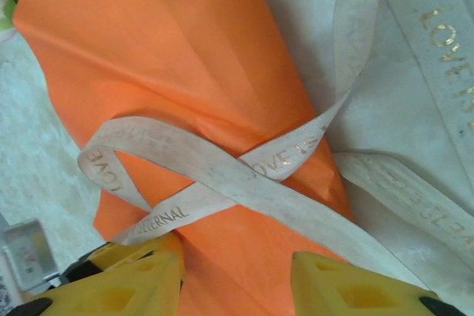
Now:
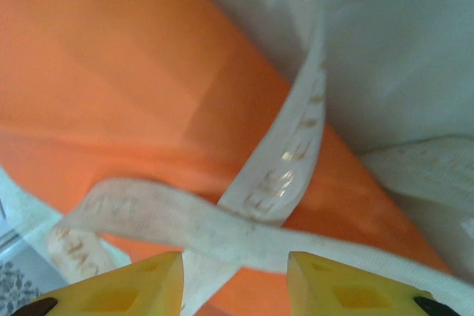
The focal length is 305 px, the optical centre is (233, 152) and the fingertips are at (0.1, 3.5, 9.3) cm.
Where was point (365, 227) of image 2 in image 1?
[324, 193]
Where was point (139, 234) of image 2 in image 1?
[166, 165]
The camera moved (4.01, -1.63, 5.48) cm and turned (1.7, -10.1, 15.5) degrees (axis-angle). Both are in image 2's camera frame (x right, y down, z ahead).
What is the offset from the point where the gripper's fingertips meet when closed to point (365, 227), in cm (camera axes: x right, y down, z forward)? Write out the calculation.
Same point in image 1: (324, 193)
Lens distortion: small
Corrected for the turn = (324, 193) rotated by (-1.7, 10.1, -15.5) degrees = (396, 170)
Shift in y = 170 - 227 = -57 px
Pixels from centre = 170 - 152 = 18 px
Depth = (focal length * move down - pixels from centre * move ahead) / shift = (305 * (-1.63) - 18 * 5.48) / (-57) = (-497.15 - 98.64) / (-57) = -595.79 / (-57) = 10.5 cm
Right of the camera = (x - centre x) * depth / focal length = (365 - 233) * 10.5 / 305 = 4.5 cm
Down from the camera = (y - centre y) * depth / focal length = (227 - 152) * 10.5 / 305 = 2.6 cm
Offset = (right, down, depth) - fingertips = (4.5, 2.6, 10.5) - (0.1, 3.5, 9.3) = (4.4, -0.9, 1.2) cm
Between the fingers? maybe
